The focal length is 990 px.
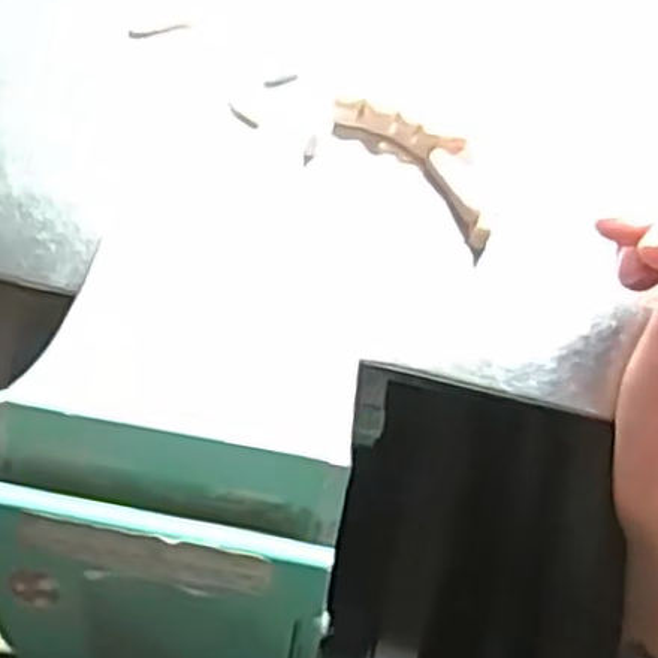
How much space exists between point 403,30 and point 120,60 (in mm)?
87

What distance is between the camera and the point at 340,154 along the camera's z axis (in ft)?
0.94

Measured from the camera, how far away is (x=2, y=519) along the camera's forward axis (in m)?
0.20

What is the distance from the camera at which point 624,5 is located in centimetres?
30.4

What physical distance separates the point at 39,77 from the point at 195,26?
50mm

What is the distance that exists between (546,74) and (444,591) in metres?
0.23

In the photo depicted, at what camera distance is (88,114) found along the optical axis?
0.28 metres

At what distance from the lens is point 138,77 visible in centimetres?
28.7

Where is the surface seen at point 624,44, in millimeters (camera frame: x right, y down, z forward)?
(90, -87, 301)

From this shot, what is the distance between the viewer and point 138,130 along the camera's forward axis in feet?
0.93

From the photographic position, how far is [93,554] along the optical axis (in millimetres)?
204

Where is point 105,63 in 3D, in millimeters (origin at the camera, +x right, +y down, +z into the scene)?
(-68, -80, 287)

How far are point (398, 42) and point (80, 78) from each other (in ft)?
0.32

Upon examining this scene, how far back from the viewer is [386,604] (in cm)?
37.1

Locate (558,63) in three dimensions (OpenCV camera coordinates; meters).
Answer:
(0.070, -0.081, 0.299)

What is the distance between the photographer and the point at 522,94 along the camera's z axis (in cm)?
29.5

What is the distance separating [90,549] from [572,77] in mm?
195
